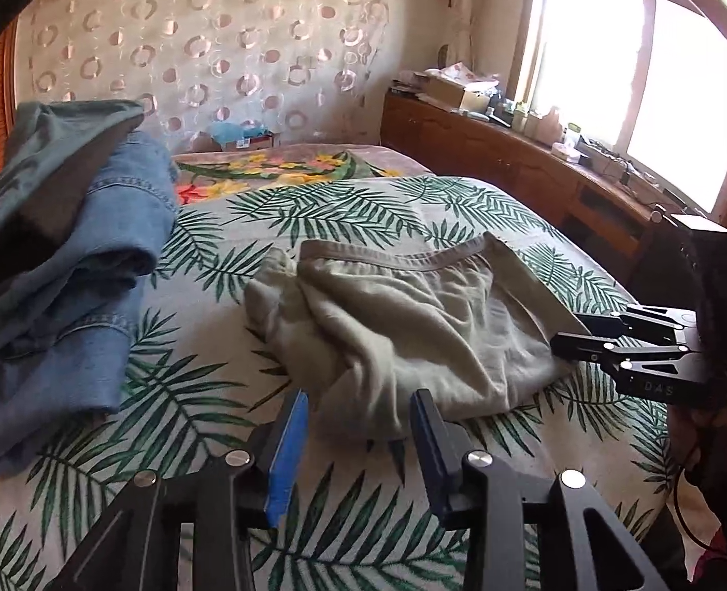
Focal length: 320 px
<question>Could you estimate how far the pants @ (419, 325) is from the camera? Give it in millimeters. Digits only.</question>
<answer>167</answer>
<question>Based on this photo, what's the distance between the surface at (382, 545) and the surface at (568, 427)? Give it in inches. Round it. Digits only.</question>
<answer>5</answer>
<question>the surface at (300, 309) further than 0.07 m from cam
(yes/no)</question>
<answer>Yes.</answer>
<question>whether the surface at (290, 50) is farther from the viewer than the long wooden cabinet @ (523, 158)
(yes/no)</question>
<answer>Yes.</answer>
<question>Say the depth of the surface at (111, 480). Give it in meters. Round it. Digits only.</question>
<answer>0.10</answer>
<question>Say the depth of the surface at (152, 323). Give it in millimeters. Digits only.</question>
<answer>184</answer>
